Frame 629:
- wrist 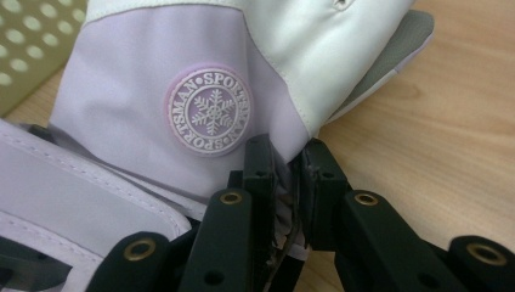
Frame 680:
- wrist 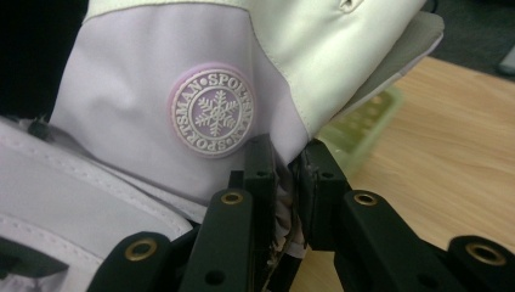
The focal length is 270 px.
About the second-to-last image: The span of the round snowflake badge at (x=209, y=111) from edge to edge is 1.1 in.
